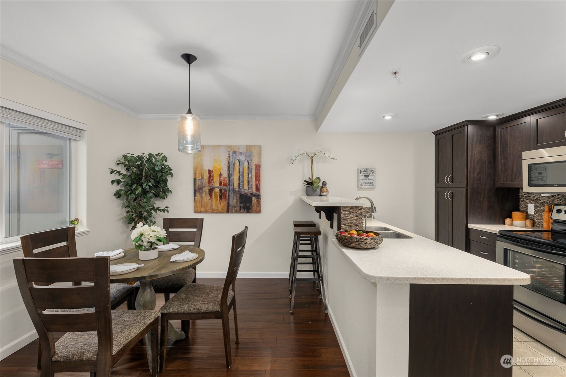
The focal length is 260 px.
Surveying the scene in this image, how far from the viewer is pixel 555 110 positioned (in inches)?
97.0

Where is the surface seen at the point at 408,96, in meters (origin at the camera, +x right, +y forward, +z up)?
(1.12, 2.33, 0.82)

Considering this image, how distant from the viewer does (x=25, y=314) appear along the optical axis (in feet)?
7.50

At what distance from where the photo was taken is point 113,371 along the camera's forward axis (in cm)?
191

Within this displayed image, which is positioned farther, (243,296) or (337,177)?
(337,177)

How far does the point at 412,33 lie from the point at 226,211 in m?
3.15

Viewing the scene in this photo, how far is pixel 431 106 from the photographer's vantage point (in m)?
2.62

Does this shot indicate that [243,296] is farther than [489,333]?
Yes

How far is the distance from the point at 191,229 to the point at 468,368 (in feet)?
11.5

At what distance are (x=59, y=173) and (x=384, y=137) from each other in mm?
4088

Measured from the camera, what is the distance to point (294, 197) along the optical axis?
3.89 m

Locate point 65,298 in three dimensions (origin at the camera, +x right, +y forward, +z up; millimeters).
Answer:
(-1085, 1300, -550)

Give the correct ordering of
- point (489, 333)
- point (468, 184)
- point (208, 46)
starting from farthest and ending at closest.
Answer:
point (468, 184) → point (208, 46) → point (489, 333)

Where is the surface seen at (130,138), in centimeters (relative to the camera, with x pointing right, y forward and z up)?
(-220, 376, 72)

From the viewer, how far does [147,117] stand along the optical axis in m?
3.91

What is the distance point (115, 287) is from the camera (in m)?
2.21

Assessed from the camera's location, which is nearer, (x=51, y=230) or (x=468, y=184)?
(x=51, y=230)

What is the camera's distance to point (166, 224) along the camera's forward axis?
2871 millimetres

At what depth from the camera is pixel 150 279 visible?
5.73 ft

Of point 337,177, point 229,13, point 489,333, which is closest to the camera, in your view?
point 489,333

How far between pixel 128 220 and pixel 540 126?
4904mm

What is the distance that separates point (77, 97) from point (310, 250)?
312cm

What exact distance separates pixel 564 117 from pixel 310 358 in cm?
311
